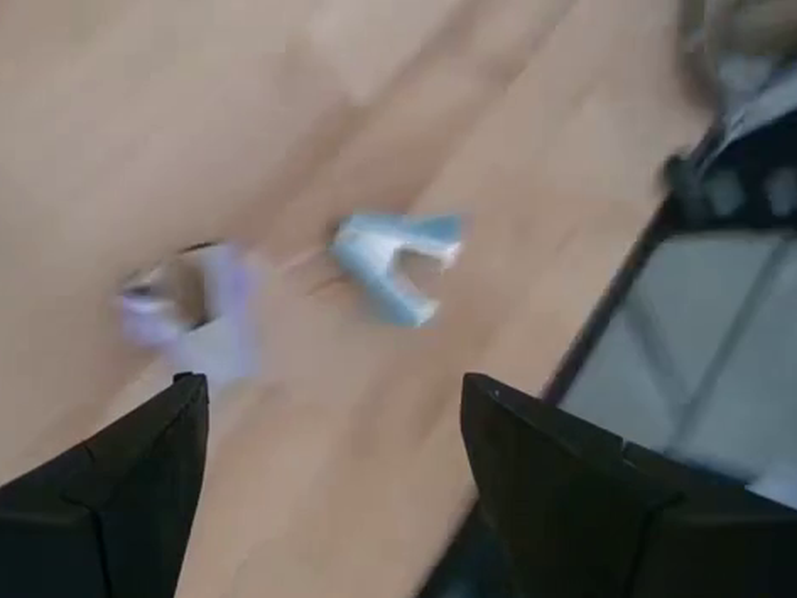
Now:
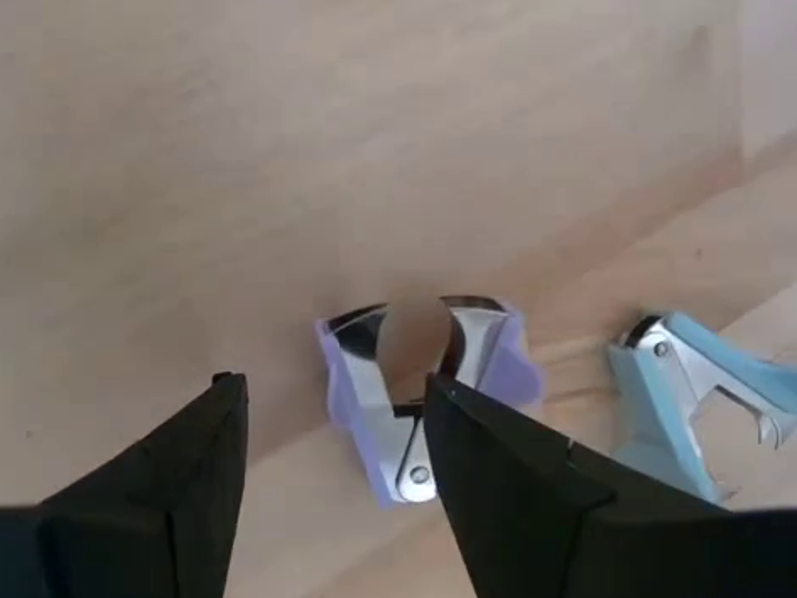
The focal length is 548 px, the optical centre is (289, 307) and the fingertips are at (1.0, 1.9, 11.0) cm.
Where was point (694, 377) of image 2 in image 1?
[378, 248]
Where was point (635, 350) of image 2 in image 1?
[335, 244]
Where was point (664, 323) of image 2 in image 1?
[347, 223]
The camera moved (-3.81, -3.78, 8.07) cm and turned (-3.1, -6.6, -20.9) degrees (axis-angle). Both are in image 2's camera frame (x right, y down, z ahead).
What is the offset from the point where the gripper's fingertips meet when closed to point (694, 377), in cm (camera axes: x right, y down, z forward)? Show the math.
Same point in image 1: (378, 248)
Lens distortion: small
Without the rotation = (378, 248) rotated by (3.1, 6.6, 20.9) degrees = (465, 265)
Shift in x = 465 - 694 = -229 px
Pixels from centre = 465 - 289 = 176 px
Depth = (focal length · move right - pixels from centre · move ahead) / shift = (548 · (-3.81) - 176 · 8.07) / (-229) = (-2087.88 - 1420.32) / (-229) = -3508.2 / (-229) = 15.3 cm
Right of the camera ≈ 11.5 cm
Down from the camera ≈ 2.0 cm
From the fingertips = (right, down, depth) - fingertips = (11.5, 2.0, 15.3) - (1.0, 1.9, 11.0) = (10.5, 0.1, 4.3) cm
Is that point where the fingertips would close? no
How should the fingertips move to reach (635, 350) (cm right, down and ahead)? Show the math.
Same point in image 1: (335, 244)
Lens distortion: small
Without the rotation = (335, 244) rotated by (3.1, 6.6, 20.9) degrees = (424, 246)
Shift in x = 424 - 635 = -211 px
Pixels from centre = 424 - 289 = 135 px
Depth = (focal length · move right - pixels from centre · move ahead) / shift = (548 · (-3.81) - 135 · 8.07) / (-211) = (-2087.88 - 1089.45) / (-211) = -3177.33 / (-211) = 15.1 cm
Right of the camera = (x - centre x) · depth / focal length = (635 - 289) · 15.1 / 548 = 9.5 cm
Down from the camera = (y - centre y) · depth / focal length = (350 - 307) · 15.1 / 548 = 1.2 cm
From the fingertips = (right, down, depth) - fingertips = (9.5, 1.2, 15.1) - (1.0, 1.9, 11.0) = (8.5, -0.7, 4.1) cm
Is that point where the fingertips would close? no
